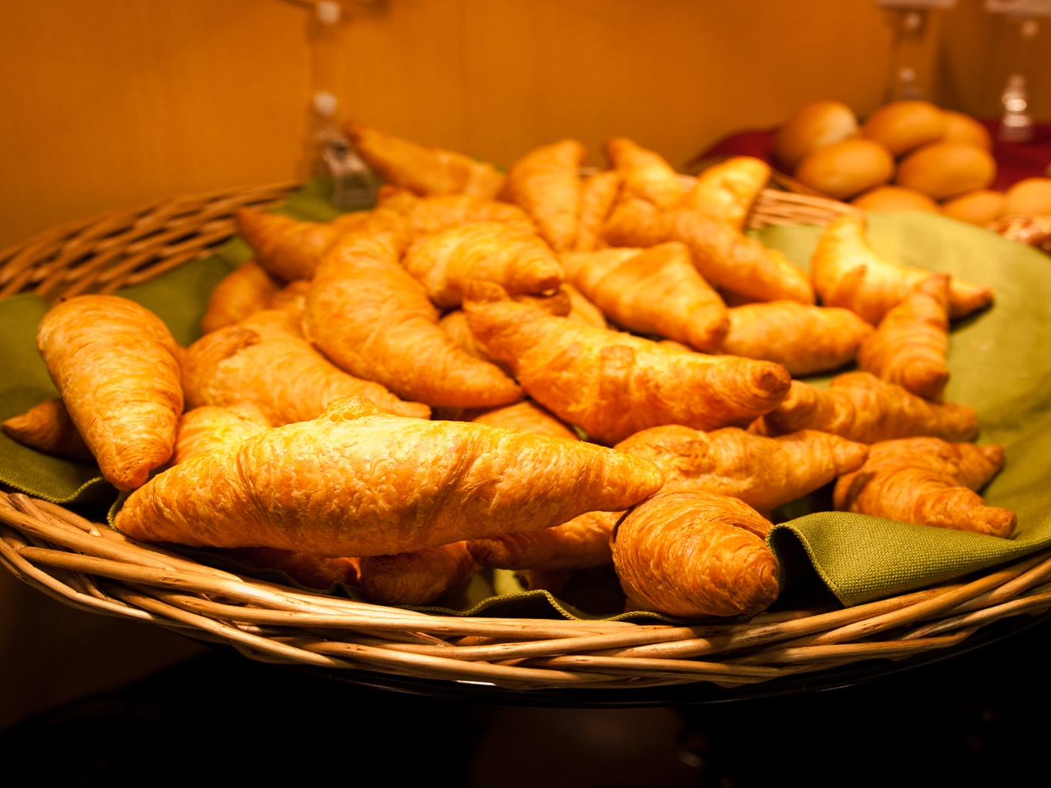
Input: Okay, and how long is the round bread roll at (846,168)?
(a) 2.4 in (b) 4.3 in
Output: a
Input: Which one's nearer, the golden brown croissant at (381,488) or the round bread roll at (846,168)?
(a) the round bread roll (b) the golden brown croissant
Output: b
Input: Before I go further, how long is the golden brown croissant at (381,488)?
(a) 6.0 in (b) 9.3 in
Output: a
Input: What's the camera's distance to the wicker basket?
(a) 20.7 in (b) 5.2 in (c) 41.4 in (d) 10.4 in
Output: d
